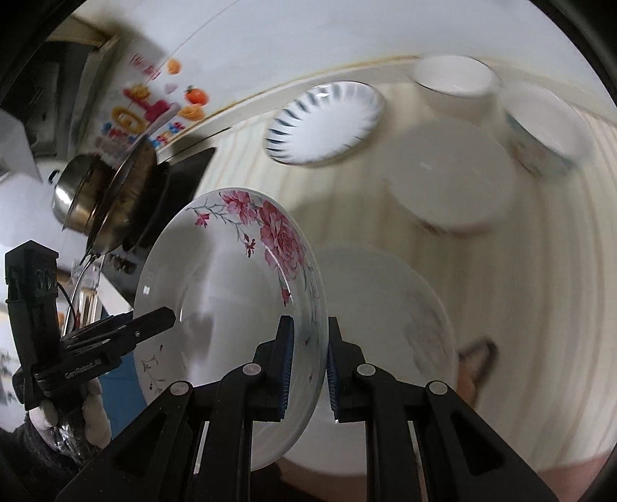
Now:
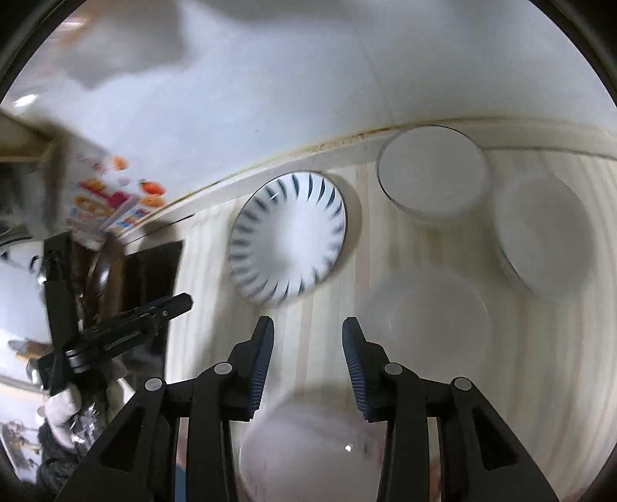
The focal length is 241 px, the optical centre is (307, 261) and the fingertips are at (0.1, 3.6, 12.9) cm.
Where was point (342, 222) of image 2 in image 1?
[379, 112]
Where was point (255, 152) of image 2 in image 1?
[305, 63]
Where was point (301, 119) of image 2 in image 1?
[350, 38]
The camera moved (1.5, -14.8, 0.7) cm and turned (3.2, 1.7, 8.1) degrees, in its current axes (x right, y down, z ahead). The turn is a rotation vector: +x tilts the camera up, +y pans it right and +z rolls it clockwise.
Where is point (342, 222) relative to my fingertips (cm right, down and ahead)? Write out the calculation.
Same point in image 1: (379, 112)
Lens distortion: too large to triangulate
Estimated depth ~ 28.2 cm
Right of the camera ~ 4.2 cm
Down from the camera ~ -4.8 cm
Offset = (right, down, depth) - fingertips = (4.2, -4.8, 28.2) - (0.1, 3.6, 12.9) = (4.1, -8.4, 15.3) cm
Between the fingers? no
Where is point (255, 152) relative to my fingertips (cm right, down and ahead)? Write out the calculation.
Same point in image 1: (305, 63)
Lens distortion: too large to triangulate
Estimated depth ~ 29.9 cm
Right of the camera ~ -7.1 cm
Down from the camera ~ -14.9 cm
Offset = (right, down, depth) - fingertips = (-7.1, -14.9, 29.9) - (0.1, 3.6, 12.9) = (-7.2, -18.5, 17.0) cm
Between the fingers? no
